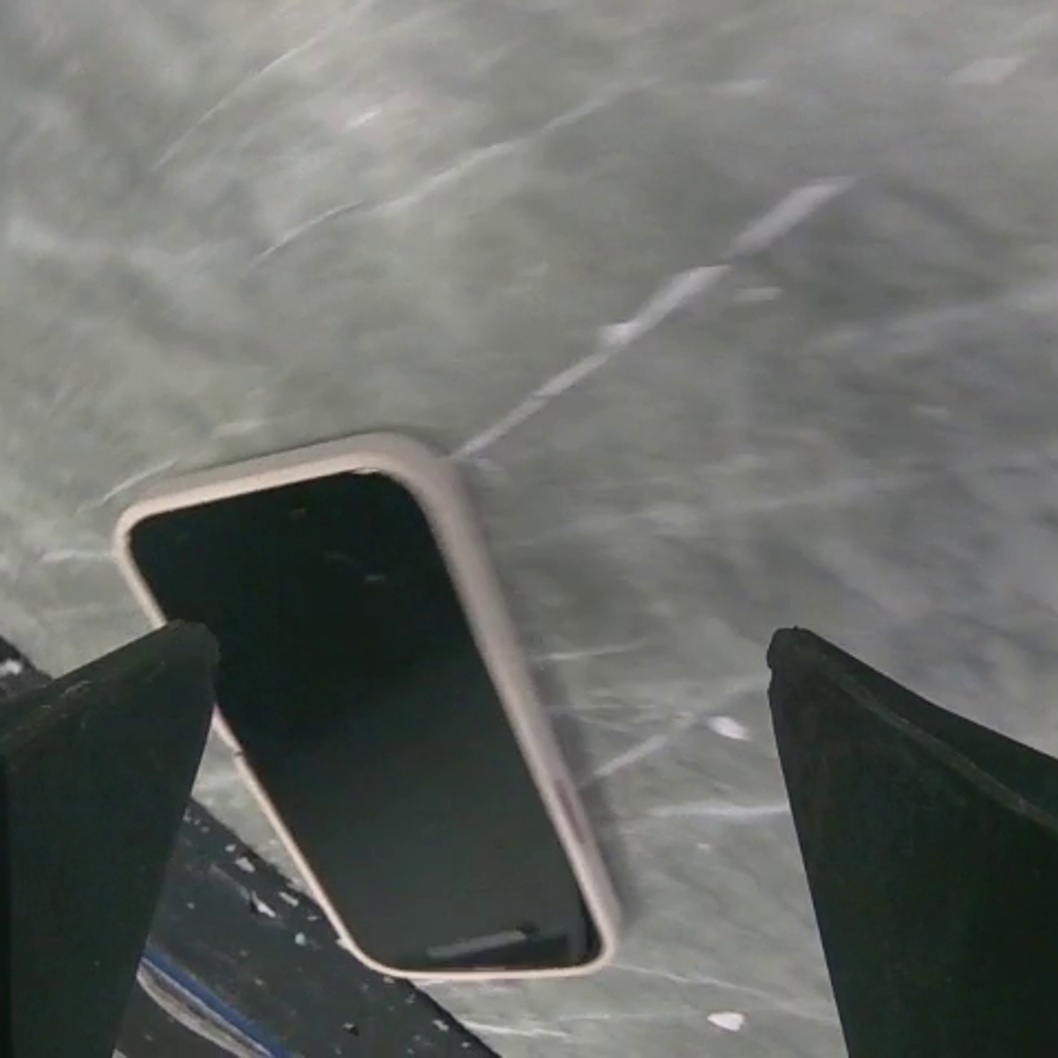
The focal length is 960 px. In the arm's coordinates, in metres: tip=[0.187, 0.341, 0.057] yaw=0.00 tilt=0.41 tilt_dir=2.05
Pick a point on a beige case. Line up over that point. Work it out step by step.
Beige case: pixel (371, 452)
Spot straight below the gripper: (540, 504)
Error right in the image ≈ -0.032 m
Error up in the image ≈ 0.012 m
Image right, in the arm's axes = (cos(yaw), sin(yaw)) = (cos(0.00), sin(0.00)) = (1.000, 0.000)
Image up, in the arm's axes = (-sin(yaw), cos(yaw)) = (0.000, 1.000)
Move = error right × image right + error up × image up = -0.032 × (1.000, 0.000) + 0.012 × (0.000, 1.000) = (-0.032, 0.012) m
Target = tip + move = (0.187, 0.341) + (-0.032, 0.012) = (0.155, 0.353) m
Length of the move = √((-0.032)² + 0.012²) = 0.034 m
Already lined up (within 0.02 m)? 0.034 ≥ 0.02, so no
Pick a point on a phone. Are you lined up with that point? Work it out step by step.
Phone: pixel (307, 549)
Spot straight below the gripper: (540, 504)
Error right in the image ≈ -0.045 m
Error up in the image ≈ -0.008 m
Image right, in the arm's axes = (cos(yaw), sin(yaw)) = (cos(0.00), sin(0.00)) = (1.000, 0.000)
Image up, in the arm's axes = (-sin(yaw), cos(yaw)) = (0.000, 1.000)
Move = error right × image right + error up × image up = -0.045 × (1.000, 0.000) + (-0.008) × (0.000, 1.000) = (-0.045, -0.008) m
Target = tip + move = (0.187, 0.341) + (-0.045, -0.008) = (0.142, 0.333) m
Length of the move = √((-0.045)² + (-0.008)²) = 0.046 m
Lined up (within 0.02 m)? 0.046 ≥ 0.02, so no
